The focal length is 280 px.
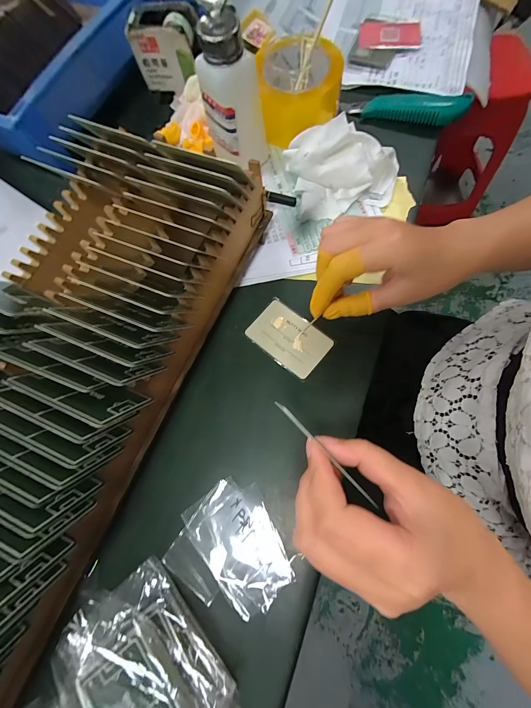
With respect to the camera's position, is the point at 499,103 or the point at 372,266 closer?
the point at 372,266

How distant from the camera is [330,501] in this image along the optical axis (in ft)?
0.434

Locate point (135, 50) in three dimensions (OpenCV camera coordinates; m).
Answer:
(-0.159, -0.374, 0.395)

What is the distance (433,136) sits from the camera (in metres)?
0.375

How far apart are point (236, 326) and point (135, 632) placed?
0.274 m

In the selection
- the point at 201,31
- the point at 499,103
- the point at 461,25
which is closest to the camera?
the point at 201,31

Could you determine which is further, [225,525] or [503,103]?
[503,103]

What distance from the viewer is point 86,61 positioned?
0.369 meters

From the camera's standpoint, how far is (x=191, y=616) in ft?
0.719

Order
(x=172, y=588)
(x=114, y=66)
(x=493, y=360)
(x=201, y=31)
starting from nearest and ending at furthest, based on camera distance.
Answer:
1. (x=172, y=588)
2. (x=201, y=31)
3. (x=493, y=360)
4. (x=114, y=66)

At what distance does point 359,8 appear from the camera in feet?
1.507

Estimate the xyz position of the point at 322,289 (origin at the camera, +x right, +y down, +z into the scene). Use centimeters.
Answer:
(5.0, -5.2, 24.1)

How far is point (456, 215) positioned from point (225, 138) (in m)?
1.073

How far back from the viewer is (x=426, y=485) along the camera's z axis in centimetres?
15.3

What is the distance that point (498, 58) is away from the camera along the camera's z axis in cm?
76.8

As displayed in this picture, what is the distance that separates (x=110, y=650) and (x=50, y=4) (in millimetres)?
647

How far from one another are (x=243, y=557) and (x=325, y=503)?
6.13 inches

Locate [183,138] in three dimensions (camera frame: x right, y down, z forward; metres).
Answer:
(-0.105, -0.279, 0.403)

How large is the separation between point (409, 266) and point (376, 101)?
326mm

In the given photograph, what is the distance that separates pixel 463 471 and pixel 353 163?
369 mm

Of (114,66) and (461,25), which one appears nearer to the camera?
(114,66)

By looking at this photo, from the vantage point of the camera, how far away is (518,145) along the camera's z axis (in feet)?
4.126

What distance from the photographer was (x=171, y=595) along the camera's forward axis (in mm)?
223
